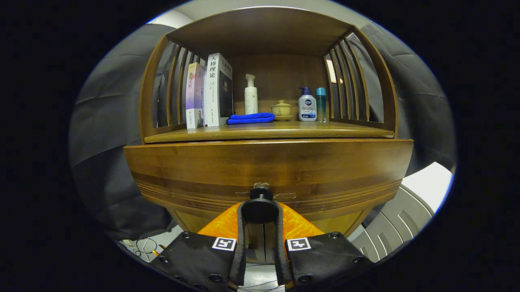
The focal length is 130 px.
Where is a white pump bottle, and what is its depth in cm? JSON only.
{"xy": [250, 92], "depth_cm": 39.7}
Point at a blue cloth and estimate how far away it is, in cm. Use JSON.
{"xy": [262, 117], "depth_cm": 37.4}
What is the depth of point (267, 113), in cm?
37.4
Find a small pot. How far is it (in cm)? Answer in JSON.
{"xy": [280, 110], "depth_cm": 41.6}
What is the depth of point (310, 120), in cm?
41.9
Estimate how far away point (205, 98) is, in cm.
34.5
